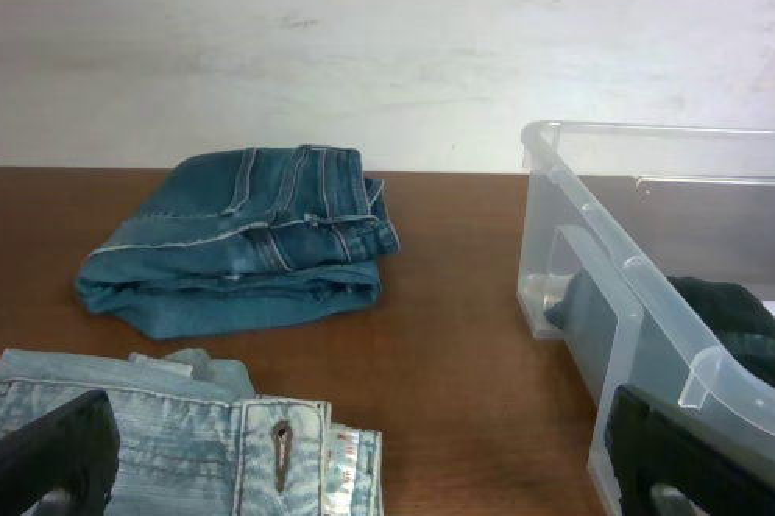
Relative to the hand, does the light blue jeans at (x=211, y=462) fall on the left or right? left
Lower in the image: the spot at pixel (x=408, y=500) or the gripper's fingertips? The spot at pixel (x=408, y=500)
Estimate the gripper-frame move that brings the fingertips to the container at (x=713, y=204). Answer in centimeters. right: 27.3, down: 7.9 and forward: 29.5
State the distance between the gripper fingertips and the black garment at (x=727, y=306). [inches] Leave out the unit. 12.5
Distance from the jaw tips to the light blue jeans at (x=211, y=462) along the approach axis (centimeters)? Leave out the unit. 9.0
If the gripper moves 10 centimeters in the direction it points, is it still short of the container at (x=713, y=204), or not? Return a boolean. True
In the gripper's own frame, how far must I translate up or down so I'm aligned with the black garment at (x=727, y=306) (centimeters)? down: 10.7
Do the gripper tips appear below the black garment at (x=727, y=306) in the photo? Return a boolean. True
